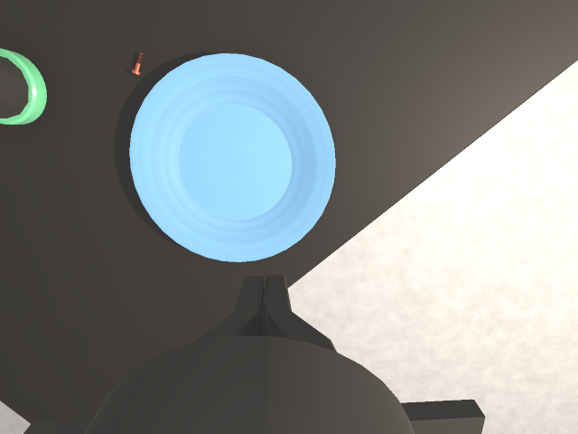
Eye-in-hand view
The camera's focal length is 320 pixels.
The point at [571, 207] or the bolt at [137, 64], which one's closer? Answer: bolt at [137, 64]
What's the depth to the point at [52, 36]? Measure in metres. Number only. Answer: 0.404
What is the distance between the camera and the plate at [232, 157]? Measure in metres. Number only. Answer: 0.434
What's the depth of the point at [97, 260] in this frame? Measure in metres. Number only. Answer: 0.484
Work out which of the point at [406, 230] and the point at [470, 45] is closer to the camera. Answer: point at [470, 45]
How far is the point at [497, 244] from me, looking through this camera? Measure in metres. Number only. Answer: 1.379
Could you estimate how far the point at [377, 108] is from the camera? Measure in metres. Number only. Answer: 0.416
